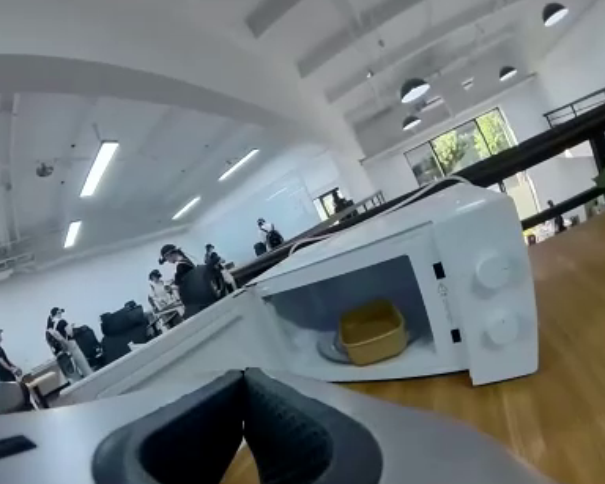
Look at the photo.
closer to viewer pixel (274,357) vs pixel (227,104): pixel (274,357)
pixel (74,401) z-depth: 175 millimetres
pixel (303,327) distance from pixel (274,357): 117 millimetres
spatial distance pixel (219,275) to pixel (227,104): 1499 millimetres
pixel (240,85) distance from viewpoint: 1800 millimetres
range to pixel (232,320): 404 millimetres
